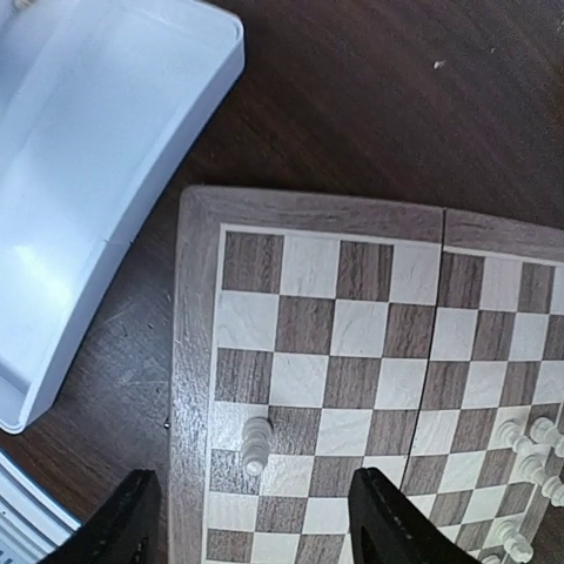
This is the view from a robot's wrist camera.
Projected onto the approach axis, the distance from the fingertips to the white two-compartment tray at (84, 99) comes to 18.3 centimeters.
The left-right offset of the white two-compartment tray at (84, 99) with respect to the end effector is 10.5 centimeters left.
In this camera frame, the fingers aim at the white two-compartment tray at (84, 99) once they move up.
